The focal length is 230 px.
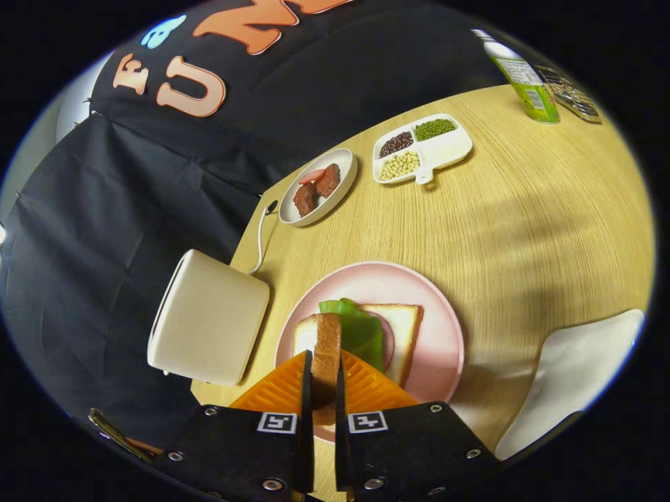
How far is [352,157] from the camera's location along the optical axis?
385 millimetres

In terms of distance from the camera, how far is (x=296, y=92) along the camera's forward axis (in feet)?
1.644

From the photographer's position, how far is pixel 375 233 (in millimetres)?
290

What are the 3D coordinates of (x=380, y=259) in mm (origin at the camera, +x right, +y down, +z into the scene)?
(52, 11, 261)

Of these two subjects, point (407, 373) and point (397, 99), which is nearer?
point (407, 373)

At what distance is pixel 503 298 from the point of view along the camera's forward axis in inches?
5.65

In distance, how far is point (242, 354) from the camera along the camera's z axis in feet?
0.981

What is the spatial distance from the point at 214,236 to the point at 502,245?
3.630ft

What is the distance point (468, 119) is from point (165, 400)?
4.531 feet

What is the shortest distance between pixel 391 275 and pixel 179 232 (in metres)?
1.022

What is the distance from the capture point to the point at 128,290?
2.094 feet

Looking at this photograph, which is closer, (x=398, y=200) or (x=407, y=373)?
(x=407, y=373)

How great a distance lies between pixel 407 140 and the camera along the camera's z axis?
0.324 m

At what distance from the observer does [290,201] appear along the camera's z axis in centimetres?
51.3

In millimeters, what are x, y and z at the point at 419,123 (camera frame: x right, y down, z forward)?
(151, -258, 326)

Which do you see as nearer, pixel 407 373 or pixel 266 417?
pixel 266 417

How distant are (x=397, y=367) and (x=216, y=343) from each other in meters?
0.257
